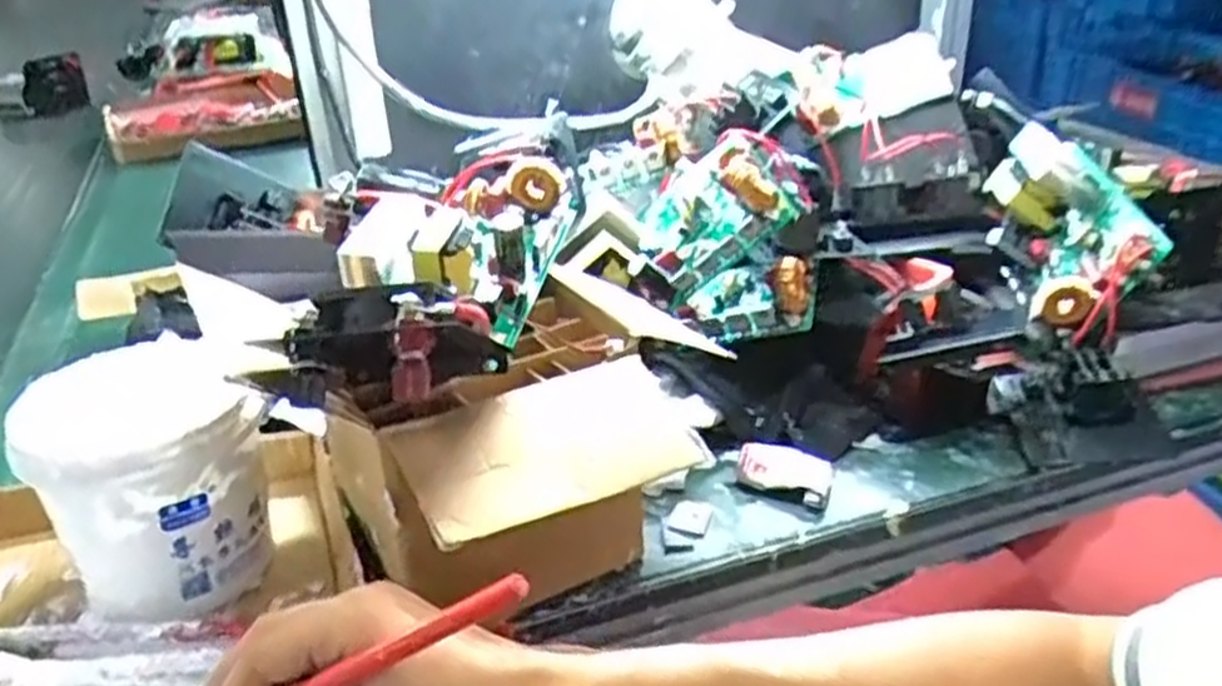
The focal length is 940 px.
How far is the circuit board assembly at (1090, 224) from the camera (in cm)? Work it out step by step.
Edges: (994, 172), (1145, 280)
True span ≈ 13.3 cm
Span in the image = sqrt((1145 - 994)^2 + (280 - 172)^2) = 186 px
Depth = focal length * true span / span in the image = 940 * 13.3 / 186 = 67.2 cm
